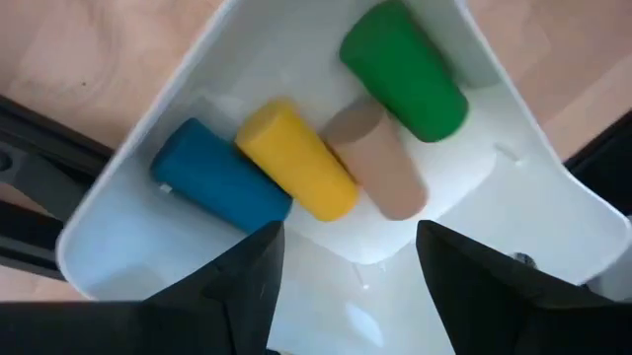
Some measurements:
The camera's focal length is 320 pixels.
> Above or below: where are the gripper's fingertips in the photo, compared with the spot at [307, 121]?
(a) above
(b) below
b
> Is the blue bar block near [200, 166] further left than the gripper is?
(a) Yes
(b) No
a
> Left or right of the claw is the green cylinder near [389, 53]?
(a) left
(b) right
b
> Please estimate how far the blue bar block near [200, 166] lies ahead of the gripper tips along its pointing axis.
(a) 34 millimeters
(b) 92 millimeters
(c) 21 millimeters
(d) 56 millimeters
a
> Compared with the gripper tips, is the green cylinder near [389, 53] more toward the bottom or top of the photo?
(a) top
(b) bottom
a
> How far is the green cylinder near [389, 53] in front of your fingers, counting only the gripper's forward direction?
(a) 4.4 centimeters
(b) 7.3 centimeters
a
